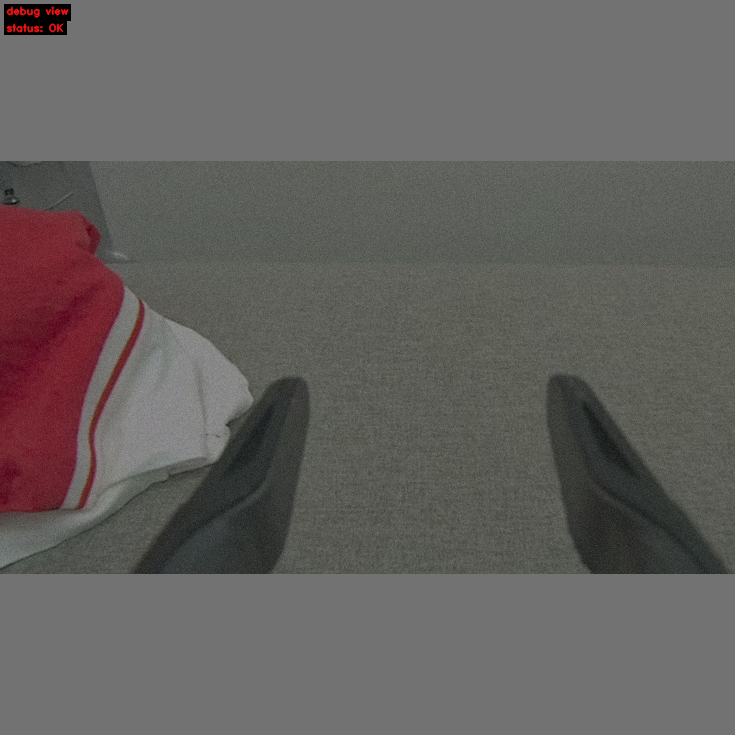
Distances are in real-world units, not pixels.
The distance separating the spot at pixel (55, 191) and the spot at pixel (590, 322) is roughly 156.3 cm.
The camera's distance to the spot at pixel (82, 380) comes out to 24.5 cm.
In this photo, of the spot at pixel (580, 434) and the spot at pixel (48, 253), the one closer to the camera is the spot at pixel (580, 434).
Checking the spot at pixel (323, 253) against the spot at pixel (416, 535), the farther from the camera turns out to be the spot at pixel (323, 253).
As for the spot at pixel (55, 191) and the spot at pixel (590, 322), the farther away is the spot at pixel (55, 191).
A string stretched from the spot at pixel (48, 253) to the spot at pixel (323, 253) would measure 46.7 cm.
